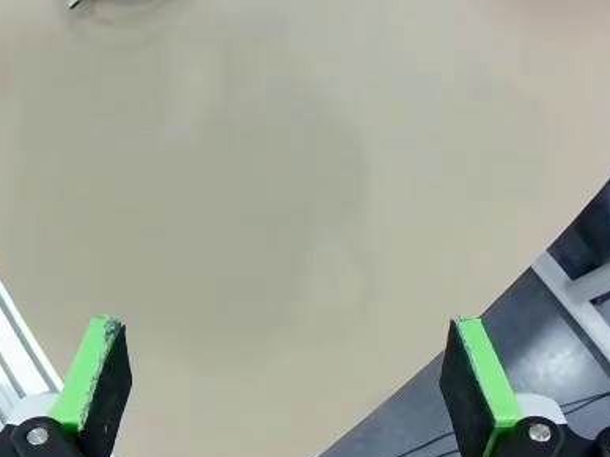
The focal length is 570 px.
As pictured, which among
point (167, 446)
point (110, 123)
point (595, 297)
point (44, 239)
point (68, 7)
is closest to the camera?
point (167, 446)

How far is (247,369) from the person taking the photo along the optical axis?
13.68 inches

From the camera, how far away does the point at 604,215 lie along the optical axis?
3.686 ft

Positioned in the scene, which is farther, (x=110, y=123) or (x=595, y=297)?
(x=595, y=297)

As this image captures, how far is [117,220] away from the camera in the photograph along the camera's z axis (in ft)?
1.212

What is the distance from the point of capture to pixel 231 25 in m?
0.425

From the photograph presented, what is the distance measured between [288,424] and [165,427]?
0.250ft

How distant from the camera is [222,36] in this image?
421 mm

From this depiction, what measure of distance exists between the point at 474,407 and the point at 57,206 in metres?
0.332

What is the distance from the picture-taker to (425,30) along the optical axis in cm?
43.8

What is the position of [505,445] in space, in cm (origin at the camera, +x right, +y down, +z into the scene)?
(3.8, 4.1, 9.8)

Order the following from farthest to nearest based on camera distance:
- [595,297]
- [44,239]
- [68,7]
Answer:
[595,297] > [68,7] > [44,239]

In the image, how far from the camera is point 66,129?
1.269 feet

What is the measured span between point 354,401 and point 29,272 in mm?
232

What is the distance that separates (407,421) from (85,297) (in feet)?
3.378

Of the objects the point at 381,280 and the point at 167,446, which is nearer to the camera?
the point at 167,446

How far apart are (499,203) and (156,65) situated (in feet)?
0.906

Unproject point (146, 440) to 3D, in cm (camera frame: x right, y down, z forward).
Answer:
(-9.6, 13.4, 32.8)

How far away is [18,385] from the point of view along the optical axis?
462 mm

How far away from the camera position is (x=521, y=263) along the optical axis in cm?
38.3

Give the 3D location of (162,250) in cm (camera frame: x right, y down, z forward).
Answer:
(-9.4, 1.5, 36.6)

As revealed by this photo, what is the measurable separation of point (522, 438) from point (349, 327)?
26.3cm
